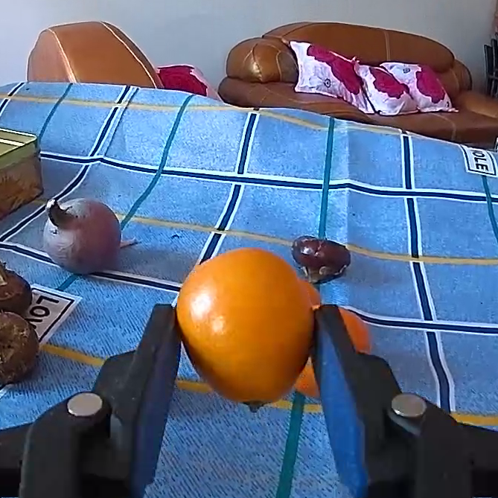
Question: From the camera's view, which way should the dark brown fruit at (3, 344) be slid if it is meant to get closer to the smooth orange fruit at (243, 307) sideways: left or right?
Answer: right

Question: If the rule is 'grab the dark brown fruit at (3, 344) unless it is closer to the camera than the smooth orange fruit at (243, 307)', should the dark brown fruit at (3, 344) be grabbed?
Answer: yes

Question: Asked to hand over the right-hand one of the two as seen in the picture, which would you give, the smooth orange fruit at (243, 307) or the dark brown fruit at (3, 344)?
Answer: the smooth orange fruit

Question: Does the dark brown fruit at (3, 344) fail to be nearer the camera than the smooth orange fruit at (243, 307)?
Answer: yes

